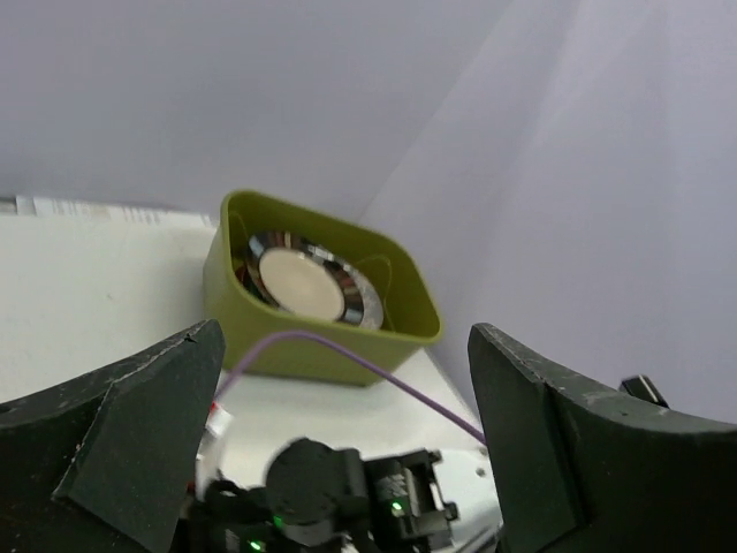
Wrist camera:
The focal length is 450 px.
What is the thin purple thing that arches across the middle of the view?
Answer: It looks like a purple cable or cord.
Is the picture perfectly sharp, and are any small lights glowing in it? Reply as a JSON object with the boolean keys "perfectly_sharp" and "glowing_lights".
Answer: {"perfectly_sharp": false, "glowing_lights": true}
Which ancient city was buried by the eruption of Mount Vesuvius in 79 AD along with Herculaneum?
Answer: Pompeii
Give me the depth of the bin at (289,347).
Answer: 25.3 inches.
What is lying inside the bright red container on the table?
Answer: The container is olive green, not red; a round object with a shiny rim is inside.
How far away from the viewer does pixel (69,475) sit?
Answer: Roughly 2.9 inches.
